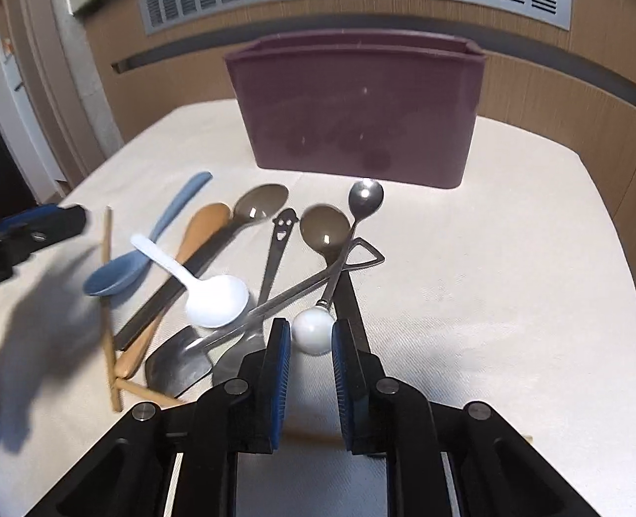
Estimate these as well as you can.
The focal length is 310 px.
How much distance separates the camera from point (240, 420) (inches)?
2.8 in

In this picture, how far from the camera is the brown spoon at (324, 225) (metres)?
0.200 m

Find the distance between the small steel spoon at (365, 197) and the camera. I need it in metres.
0.215 m

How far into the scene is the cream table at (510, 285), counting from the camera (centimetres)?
15.3 cm

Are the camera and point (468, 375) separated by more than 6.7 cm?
yes

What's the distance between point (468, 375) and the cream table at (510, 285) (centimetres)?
6.4 cm

